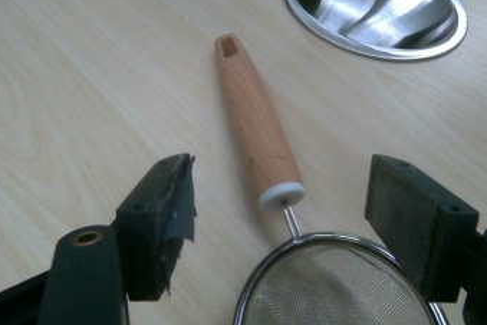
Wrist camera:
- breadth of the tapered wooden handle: 2.1 cm
